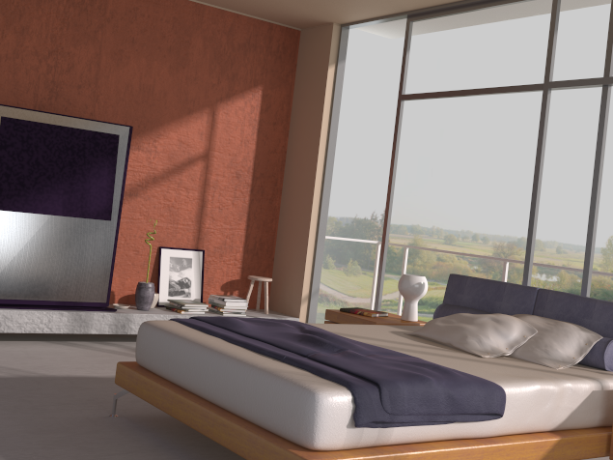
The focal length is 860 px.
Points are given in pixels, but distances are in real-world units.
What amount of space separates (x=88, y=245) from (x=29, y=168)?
788 millimetres

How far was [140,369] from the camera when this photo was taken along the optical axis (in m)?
4.82

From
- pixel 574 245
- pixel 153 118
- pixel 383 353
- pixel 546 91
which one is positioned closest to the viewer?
pixel 383 353

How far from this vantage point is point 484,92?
6.68 m

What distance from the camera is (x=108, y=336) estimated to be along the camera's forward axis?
7739mm

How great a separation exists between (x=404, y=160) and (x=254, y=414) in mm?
21645

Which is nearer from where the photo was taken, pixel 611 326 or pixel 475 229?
pixel 611 326

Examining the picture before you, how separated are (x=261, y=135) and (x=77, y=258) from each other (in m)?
2.32

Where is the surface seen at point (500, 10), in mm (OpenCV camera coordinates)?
(1631, -1847, 7051)

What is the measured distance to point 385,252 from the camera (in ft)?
24.8

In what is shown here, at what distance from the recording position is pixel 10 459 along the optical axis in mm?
4029

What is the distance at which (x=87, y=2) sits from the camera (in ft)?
24.7

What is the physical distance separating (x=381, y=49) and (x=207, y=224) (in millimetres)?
17855

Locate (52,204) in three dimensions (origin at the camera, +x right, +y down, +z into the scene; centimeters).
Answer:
(-205, -21, 707)

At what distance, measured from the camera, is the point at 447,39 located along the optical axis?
2489 cm

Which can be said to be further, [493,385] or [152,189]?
[152,189]

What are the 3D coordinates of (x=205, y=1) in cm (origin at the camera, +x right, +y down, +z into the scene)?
(-95, -216, 808)

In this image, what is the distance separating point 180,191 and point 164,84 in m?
1.01

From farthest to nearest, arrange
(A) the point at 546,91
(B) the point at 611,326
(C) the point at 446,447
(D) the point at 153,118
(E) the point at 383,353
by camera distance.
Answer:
(D) the point at 153,118 → (A) the point at 546,91 → (B) the point at 611,326 → (E) the point at 383,353 → (C) the point at 446,447

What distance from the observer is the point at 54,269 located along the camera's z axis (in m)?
7.09

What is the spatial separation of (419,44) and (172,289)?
1848 cm

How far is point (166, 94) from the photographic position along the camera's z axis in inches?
315
